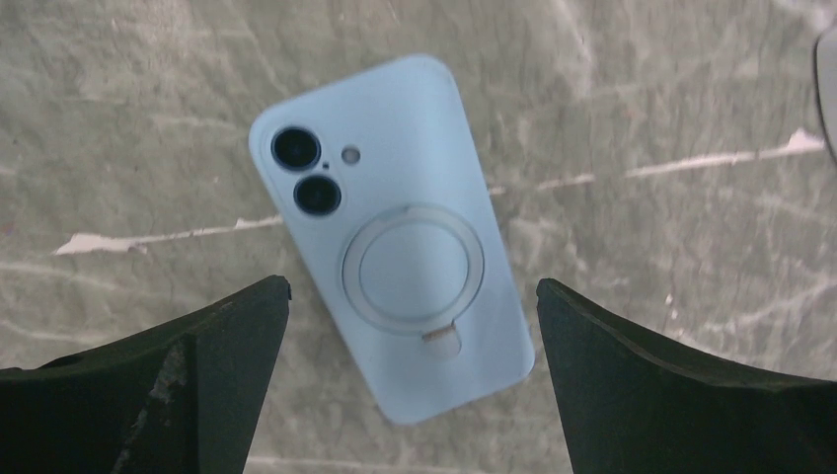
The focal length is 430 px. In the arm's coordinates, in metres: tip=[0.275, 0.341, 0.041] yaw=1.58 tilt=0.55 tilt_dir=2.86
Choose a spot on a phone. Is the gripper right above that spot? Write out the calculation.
Phone: at (364, 150)
Where the gripper would land: (402, 264)
Gap right in the picture ≈ -0.013 m
Gap up in the picture ≈ 0.045 m
Picture right, in the arm's axes = (cos(yaw), sin(yaw)) = (cos(1.58), sin(1.58)) = (-0.009, 1.000)
Picture up, in the arm's axes = (-sin(yaw), cos(yaw)) = (-1.000, -0.009)
Move = gap right · picture right + gap up · picture up = -0.013 · (-0.009, 1.000) + 0.045 · (-1.000, -0.009) = (-0.045, -0.013) m
Goal = tip + move = (0.275, 0.341) + (-0.045, -0.013) = (0.230, 0.328) m
Length of the move = √((-0.045)² + (-0.013)²) = 0.047 m
Lined up (within 0.02 m)? 0.047 ≥ 0.02, so no
